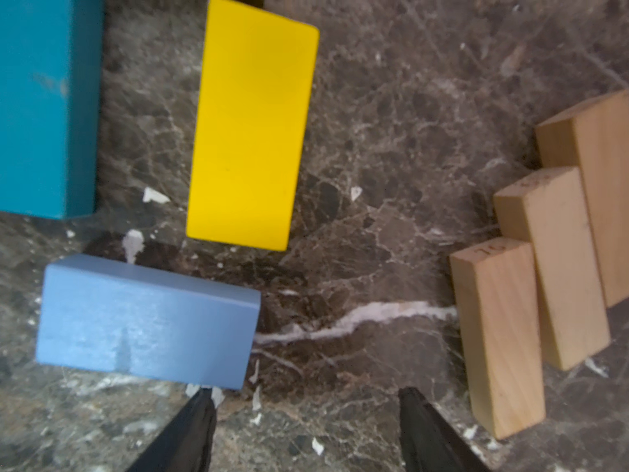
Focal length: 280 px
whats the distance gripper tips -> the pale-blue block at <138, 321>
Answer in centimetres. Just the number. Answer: 6.1
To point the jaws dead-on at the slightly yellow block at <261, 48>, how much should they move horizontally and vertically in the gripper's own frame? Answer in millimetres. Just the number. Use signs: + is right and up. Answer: [-13, 99]
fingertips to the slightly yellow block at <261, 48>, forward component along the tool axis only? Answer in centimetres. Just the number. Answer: 2.6
